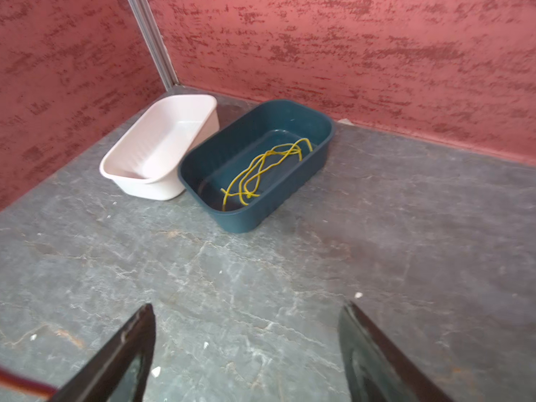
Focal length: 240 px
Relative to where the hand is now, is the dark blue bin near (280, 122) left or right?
right
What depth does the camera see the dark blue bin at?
0.477 m
